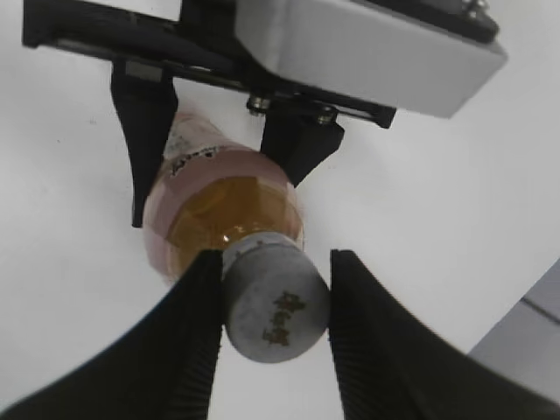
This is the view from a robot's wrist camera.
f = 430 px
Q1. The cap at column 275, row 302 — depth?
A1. 108 mm

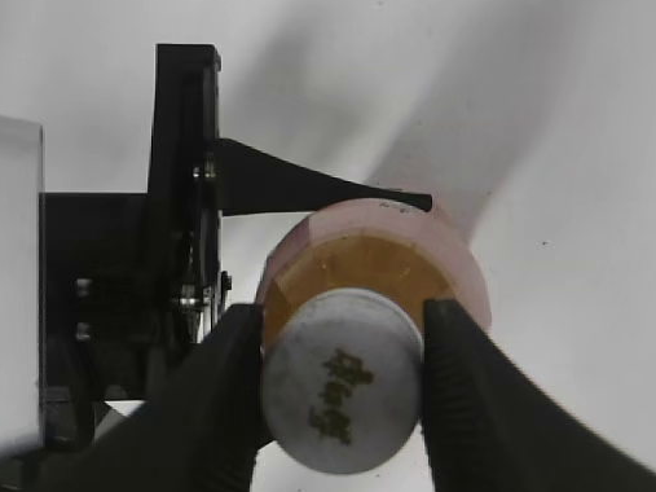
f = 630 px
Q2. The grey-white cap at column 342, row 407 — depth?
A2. 112 mm

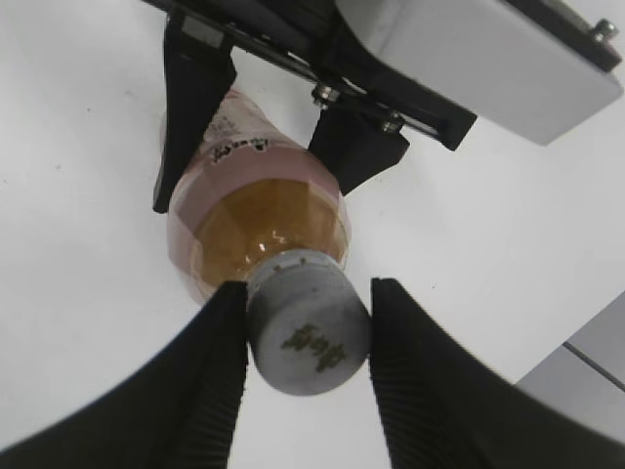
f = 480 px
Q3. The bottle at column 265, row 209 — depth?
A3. 131 mm

